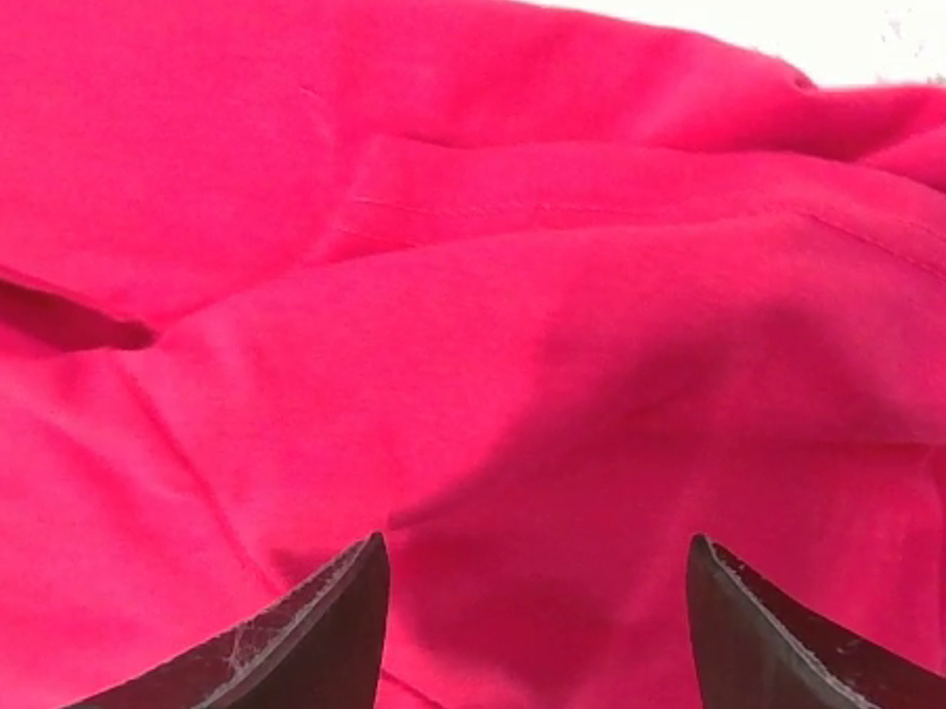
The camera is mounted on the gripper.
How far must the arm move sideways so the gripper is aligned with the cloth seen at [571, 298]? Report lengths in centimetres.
0.7 centimeters right
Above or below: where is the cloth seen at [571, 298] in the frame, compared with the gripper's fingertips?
Above
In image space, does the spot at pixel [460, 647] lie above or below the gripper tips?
Below
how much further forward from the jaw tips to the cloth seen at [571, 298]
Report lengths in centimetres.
Roughly 3.7 centimeters
